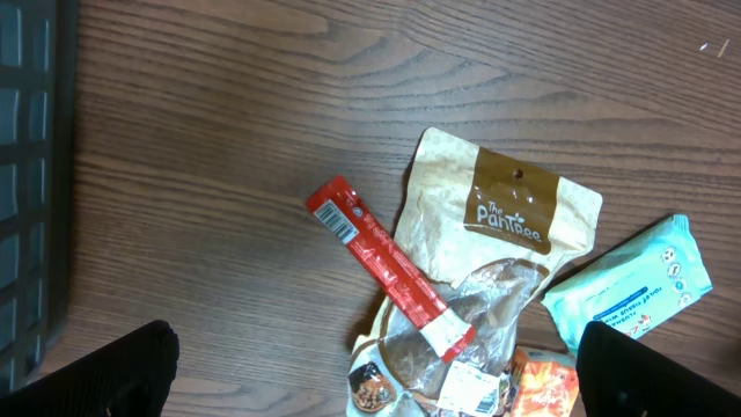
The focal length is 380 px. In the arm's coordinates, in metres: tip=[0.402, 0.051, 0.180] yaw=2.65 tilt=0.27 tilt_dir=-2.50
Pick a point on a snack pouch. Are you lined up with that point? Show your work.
Snack pouch: pixel (498, 220)
Going straight down, the gripper lands at: (342, 204)
Gap right in the image ≈ 0.109 m
Gap up in the image ≈ -0.010 m
Image right, in the arm's axes = (cos(yaw), sin(yaw)) = (cos(2.65), sin(2.65)) = (-0.882, 0.472)
Image up, in the arm's axes = (-sin(yaw), cos(yaw)) = (-0.472, -0.882)
Move = gap right × image right + gap up × image up = 0.109 × (-0.882, 0.472) + (-0.010) × (-0.472, -0.882) = (-0.091, 0.060) m
Target = tip + move = (0.402, 0.051) + (-0.091, 0.060) = (0.311, 0.111) m
Distance to move = √((-0.091)² + 0.060²) = 0.109 m
Lined up (within 0.02 m)? 0.109 ≥ 0.02, so no
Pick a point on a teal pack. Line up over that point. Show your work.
Teal pack: pixel (646, 279)
Going straight down, the gripper lands at: (342, 204)
Gap right in the image ≈ 0.237 m
Gap up in the image ≈ -0.061 m
Image right, in the arm's axes = (cos(yaw), sin(yaw)) = (cos(2.65), sin(2.65)) = (-0.882, 0.472)
Image up, in the arm's axes = (-sin(yaw), cos(yaw)) = (-0.472, -0.882)
Move = gap right × image right + gap up × image up = 0.237 × (-0.882, 0.472) + (-0.061) × (-0.472, -0.882) = (-0.180, 0.166) m
Target = tip + move = (0.402, 0.051) + (-0.180, 0.166) = (0.222, 0.217) m
Distance to move = √((-0.180)² + 0.166²) = 0.245 m
Lined up to begin with (within 0.02 m)? 0.245 ≥ 0.02, so no
